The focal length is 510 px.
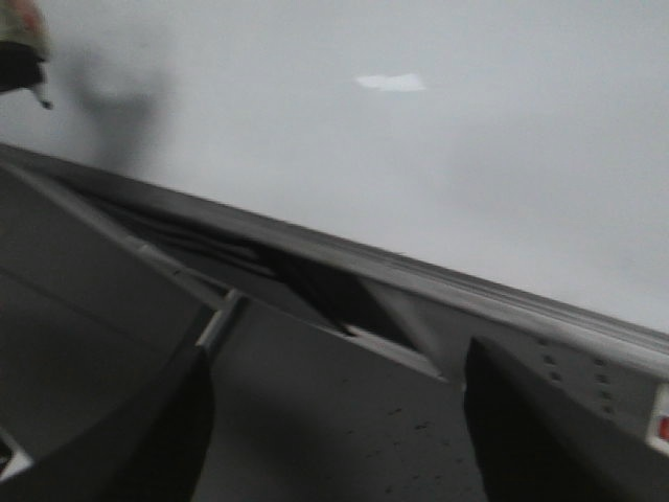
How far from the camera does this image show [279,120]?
29.8 cm

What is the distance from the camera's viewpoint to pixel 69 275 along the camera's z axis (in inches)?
42.33

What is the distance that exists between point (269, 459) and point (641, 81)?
1.21 m

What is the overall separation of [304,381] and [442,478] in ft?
1.34

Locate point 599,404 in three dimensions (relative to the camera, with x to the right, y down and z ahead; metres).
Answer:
(0.220, 0.138, 0.436)

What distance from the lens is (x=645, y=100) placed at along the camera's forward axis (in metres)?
0.18

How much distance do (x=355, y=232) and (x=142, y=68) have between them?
0.21 meters

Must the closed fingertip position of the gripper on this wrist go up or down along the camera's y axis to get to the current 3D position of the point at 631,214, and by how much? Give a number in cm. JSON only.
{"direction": "up", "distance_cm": 4.1}

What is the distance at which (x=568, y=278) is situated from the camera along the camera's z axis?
21.6 cm

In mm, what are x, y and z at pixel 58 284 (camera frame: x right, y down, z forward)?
(-577, 92, 1062)

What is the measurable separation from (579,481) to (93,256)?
1180 millimetres

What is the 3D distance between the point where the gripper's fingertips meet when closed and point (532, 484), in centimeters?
4.6

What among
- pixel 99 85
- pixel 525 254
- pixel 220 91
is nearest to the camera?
pixel 525 254

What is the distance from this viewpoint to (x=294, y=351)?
1.34 meters

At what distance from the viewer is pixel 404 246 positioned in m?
0.27

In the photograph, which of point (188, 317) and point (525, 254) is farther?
point (188, 317)

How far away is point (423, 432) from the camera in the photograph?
108.9 cm

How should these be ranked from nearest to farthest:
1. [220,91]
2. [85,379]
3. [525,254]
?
[525,254] < [220,91] < [85,379]

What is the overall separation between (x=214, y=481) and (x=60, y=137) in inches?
39.87

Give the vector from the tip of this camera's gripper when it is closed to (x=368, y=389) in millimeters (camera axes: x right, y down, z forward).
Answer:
(69, 317, 1081)

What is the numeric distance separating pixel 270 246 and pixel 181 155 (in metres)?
0.10

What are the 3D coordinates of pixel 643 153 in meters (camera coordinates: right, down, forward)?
(0.109, -0.031, 0.185)

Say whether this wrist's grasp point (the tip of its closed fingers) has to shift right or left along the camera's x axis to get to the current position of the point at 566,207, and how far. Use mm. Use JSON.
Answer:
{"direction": "right", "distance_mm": 91}

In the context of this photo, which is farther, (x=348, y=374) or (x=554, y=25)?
(x=348, y=374)

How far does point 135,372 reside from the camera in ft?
4.18

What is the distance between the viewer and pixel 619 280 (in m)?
0.20

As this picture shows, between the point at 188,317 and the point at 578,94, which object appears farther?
the point at 188,317
